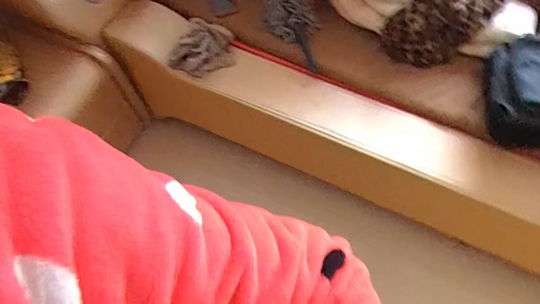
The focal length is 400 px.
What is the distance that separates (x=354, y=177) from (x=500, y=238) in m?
0.55

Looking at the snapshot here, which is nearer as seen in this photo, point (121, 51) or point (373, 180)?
point (121, 51)

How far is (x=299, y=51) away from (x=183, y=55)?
381mm

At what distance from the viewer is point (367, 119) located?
1321mm

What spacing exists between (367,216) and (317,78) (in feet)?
1.97

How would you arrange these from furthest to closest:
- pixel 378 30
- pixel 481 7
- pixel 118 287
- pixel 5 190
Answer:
pixel 378 30 → pixel 481 7 → pixel 118 287 → pixel 5 190

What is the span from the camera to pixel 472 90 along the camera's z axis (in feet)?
3.97

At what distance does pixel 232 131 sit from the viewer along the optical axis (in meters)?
1.52

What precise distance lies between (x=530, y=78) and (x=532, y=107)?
2.89 inches

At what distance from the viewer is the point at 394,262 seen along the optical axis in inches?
64.45

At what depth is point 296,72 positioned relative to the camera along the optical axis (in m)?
1.33

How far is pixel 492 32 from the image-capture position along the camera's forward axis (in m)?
1.17

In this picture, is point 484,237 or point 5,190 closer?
point 5,190

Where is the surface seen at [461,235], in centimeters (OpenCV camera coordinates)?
(70.7, 30.7, 146.6)

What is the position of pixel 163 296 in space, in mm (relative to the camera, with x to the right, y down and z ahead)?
(-51, 69, 193)

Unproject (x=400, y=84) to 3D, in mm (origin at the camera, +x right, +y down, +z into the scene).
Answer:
(419, -217, 1274)

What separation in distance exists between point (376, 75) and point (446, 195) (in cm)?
50.6

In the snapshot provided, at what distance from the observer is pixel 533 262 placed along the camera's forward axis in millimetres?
1388

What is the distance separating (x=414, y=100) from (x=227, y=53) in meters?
0.63

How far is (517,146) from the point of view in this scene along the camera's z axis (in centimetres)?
115.3

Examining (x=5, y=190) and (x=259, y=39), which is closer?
(x=5, y=190)

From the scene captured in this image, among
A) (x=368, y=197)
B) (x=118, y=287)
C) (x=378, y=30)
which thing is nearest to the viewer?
(x=118, y=287)

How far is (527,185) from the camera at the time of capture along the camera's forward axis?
1160 millimetres
